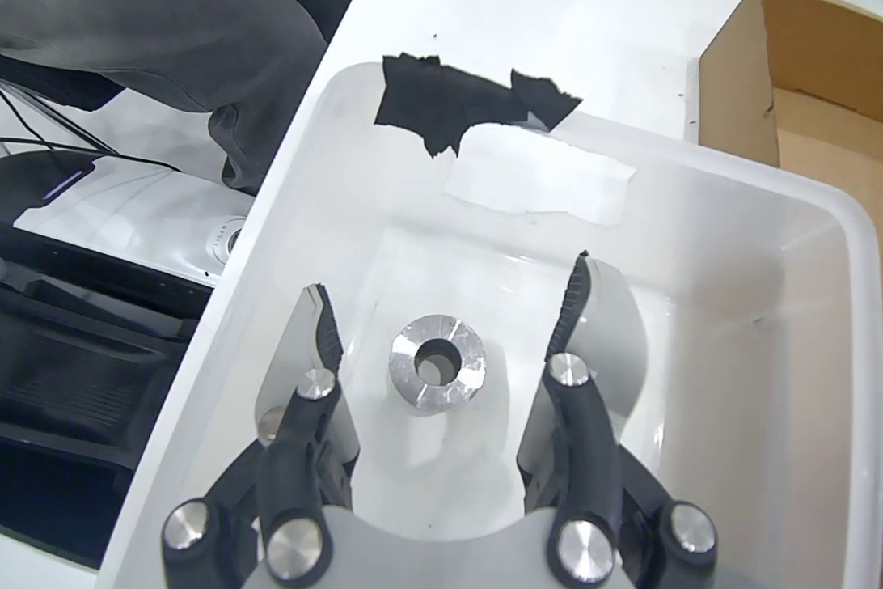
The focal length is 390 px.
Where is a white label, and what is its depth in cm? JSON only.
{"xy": [540, 175], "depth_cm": 15.7}
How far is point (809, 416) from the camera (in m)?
0.123
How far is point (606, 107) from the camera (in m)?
0.259
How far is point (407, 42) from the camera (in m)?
0.269
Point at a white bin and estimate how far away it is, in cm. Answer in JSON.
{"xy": [843, 213], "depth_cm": 12.6}
